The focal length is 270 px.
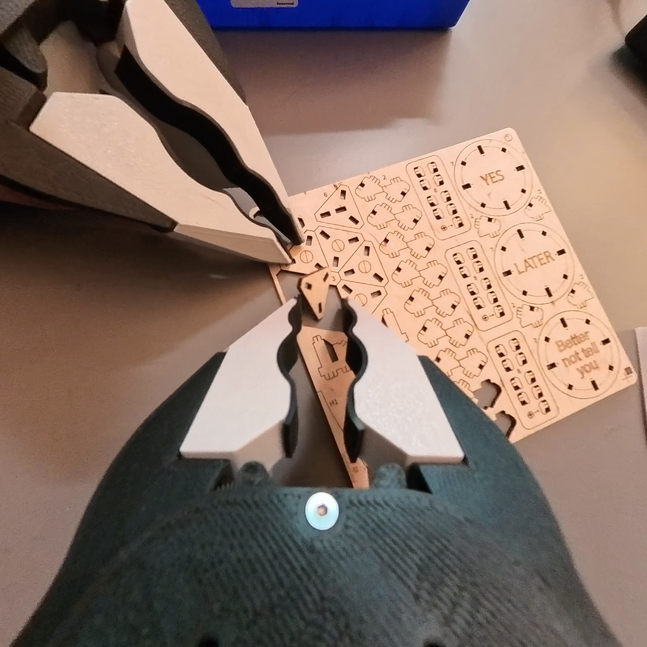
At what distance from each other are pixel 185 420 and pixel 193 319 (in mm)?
91

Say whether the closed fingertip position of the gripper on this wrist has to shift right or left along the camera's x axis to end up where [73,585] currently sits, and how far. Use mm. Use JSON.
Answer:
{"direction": "left", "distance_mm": 41}

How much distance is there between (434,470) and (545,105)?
0.870ft

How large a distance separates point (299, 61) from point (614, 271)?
0.821 feet

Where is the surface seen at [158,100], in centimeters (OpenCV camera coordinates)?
(-5.9, -8.0, 9.7)

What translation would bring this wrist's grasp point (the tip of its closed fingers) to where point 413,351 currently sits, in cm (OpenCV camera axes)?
(3.2, 2.4, -5.8)

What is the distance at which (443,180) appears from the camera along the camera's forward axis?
0.578 feet

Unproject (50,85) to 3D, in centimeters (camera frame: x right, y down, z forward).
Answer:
(-8.5, -7.4, 8.4)

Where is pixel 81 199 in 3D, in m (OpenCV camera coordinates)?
(-0.072, -0.037, 0.081)

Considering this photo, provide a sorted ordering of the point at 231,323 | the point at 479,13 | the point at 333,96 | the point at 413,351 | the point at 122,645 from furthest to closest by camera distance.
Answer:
1. the point at 479,13
2. the point at 333,96
3. the point at 231,323
4. the point at 413,351
5. the point at 122,645

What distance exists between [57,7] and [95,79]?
0.064 ft

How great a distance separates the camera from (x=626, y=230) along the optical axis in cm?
18.5

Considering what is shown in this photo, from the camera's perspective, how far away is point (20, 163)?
72 mm

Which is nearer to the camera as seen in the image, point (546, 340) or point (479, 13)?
point (546, 340)

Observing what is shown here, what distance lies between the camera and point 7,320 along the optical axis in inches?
5.52

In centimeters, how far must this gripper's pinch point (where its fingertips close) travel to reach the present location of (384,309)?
3.7

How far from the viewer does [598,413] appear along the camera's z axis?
0.542 feet

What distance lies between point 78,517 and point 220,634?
0.149 m

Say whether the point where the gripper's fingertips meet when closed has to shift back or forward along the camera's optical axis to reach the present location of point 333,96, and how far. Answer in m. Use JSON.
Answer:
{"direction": "forward", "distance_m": 0.025}

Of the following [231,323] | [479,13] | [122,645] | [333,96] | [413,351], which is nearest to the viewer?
[122,645]

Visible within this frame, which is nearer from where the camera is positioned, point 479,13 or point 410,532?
point 410,532

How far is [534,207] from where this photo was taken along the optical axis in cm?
18.0

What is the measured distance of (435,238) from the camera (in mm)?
170

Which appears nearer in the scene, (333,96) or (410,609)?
(410,609)

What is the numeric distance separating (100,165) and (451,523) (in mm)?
129

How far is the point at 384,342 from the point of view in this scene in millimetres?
99

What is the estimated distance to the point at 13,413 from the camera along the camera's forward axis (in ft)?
0.441
